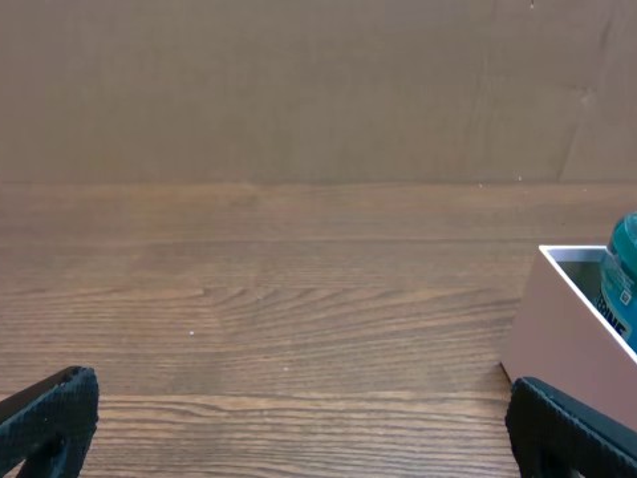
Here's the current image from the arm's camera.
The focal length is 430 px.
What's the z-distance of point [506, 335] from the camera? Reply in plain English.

I'd say 353mm.

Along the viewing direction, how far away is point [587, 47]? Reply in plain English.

Close to 537mm.

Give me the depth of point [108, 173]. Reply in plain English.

The camera is 587mm from point [108, 173].

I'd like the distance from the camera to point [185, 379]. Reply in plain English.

304mm, roughly.

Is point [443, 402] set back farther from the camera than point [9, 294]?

No.

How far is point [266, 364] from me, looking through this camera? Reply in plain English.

That's 318mm.

